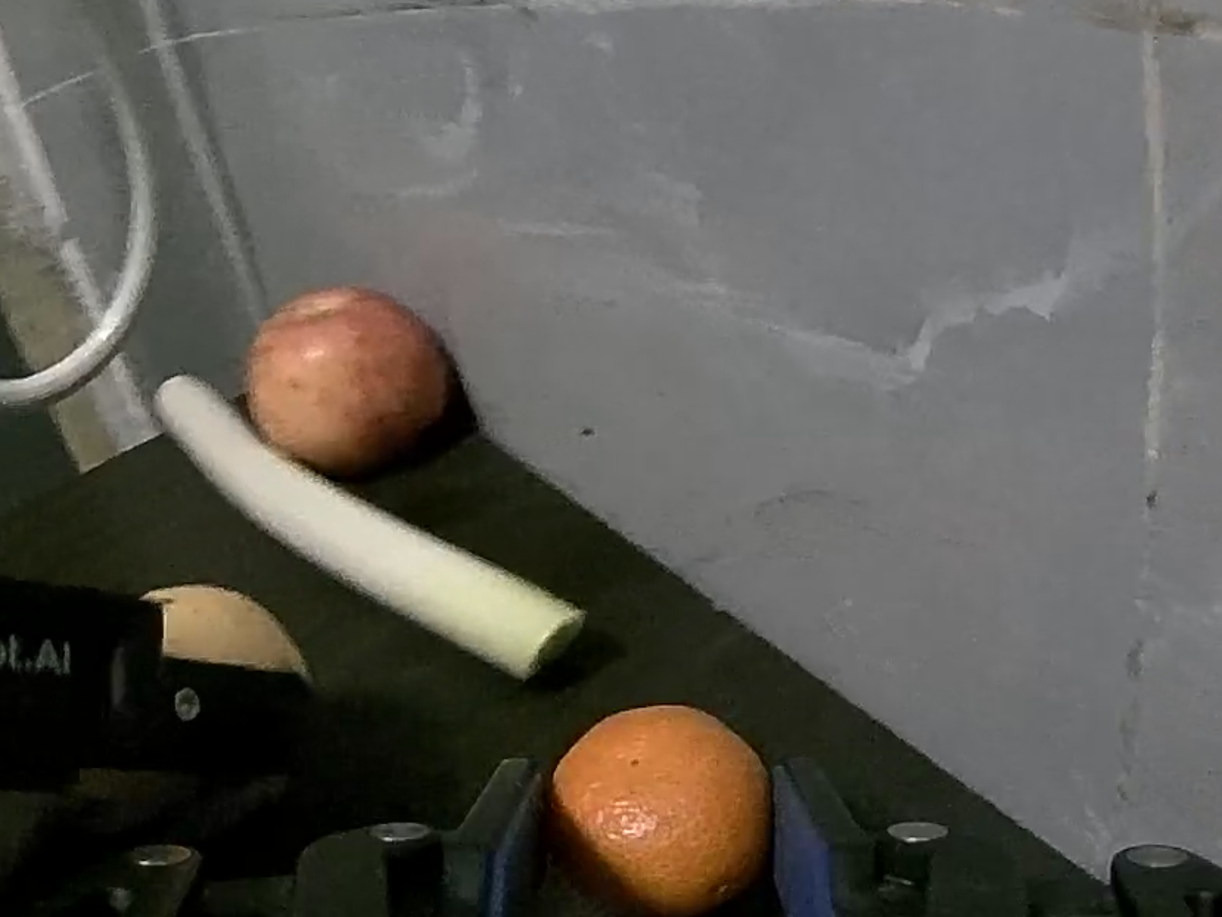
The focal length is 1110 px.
**The orange and the stalk: which one is nearer to the camera?
1. the stalk
2. the orange**
2

**Does a 100mm opening suffice to grasp the apple across its width?
1. Yes
2. No**
1

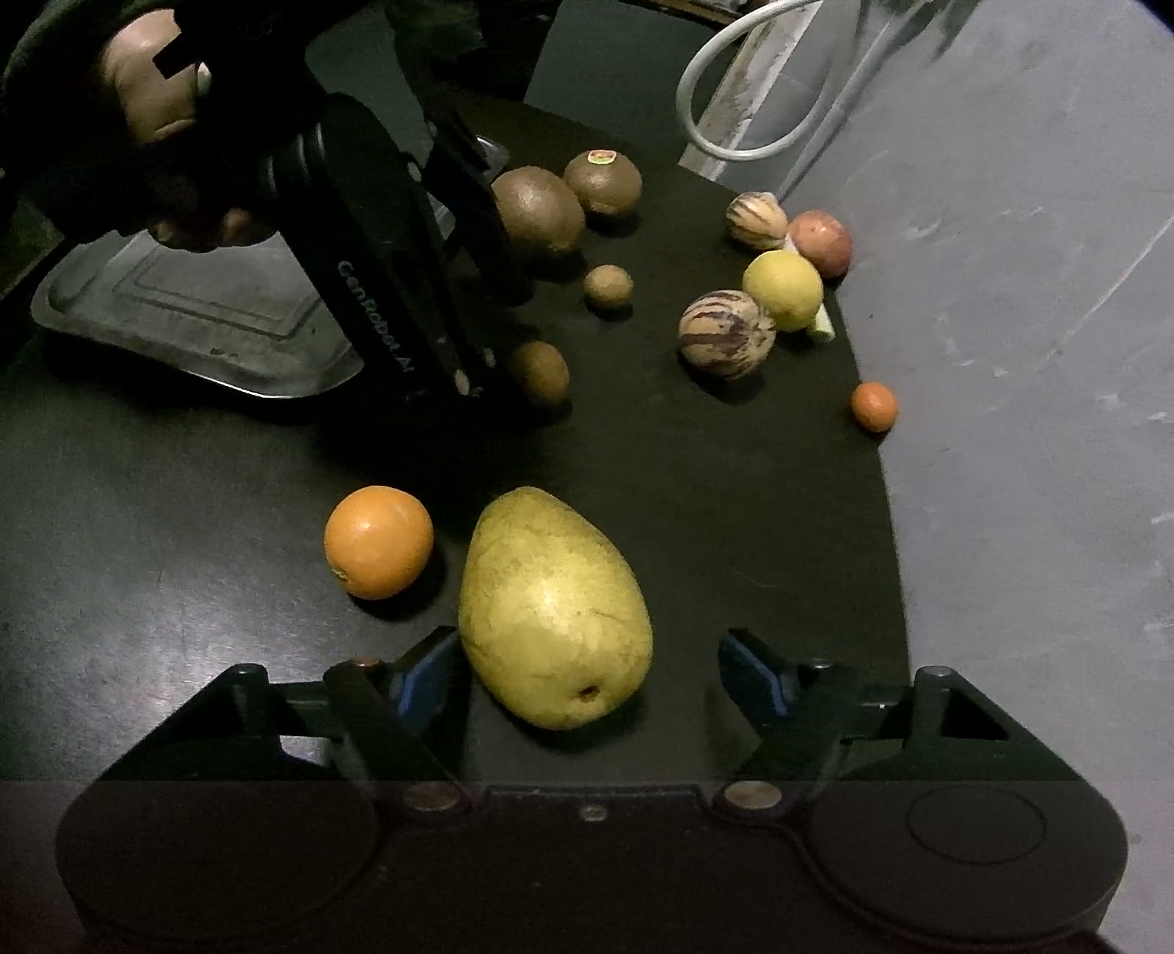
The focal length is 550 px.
**The tabletop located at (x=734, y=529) and the orange: which one is nearer to the camera?
1. the orange
2. the tabletop**
1

**Does a 120mm opening suffice to grasp the big yellow-green pear across its width?
1. No
2. Yes**
2

